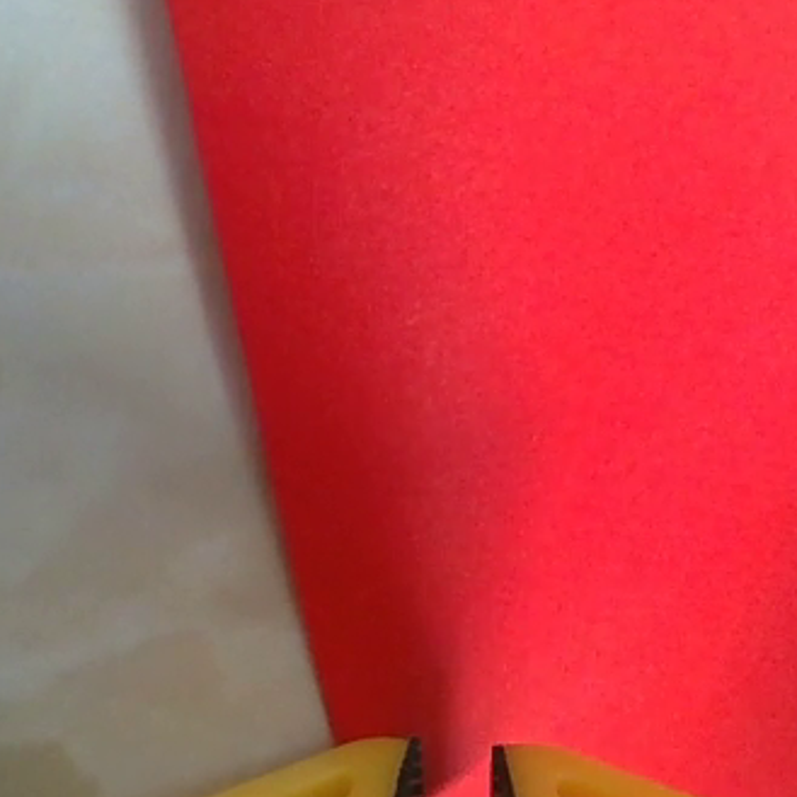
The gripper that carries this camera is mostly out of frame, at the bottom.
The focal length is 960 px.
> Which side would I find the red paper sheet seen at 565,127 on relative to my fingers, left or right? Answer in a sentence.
To center on the red paper sheet seen at 565,127, the arm must translate right.
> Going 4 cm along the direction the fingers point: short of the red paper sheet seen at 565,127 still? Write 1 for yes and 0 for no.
0
